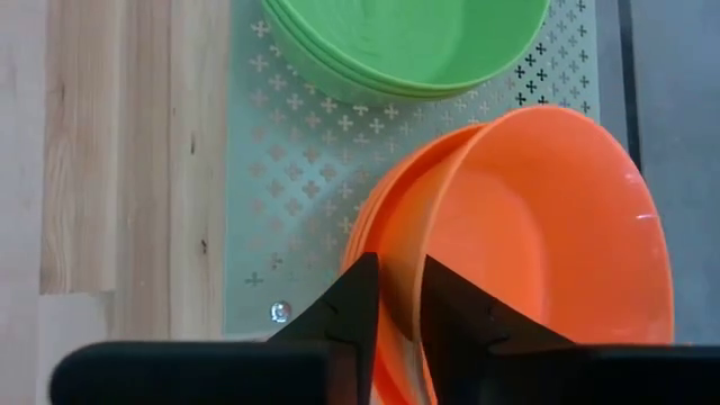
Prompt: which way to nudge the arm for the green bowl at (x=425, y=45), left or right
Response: right

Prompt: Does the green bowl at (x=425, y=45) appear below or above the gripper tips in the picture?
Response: above

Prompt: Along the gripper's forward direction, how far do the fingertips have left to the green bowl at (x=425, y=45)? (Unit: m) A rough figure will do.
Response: approximately 0.10 m

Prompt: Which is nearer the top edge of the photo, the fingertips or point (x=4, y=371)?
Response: the fingertips

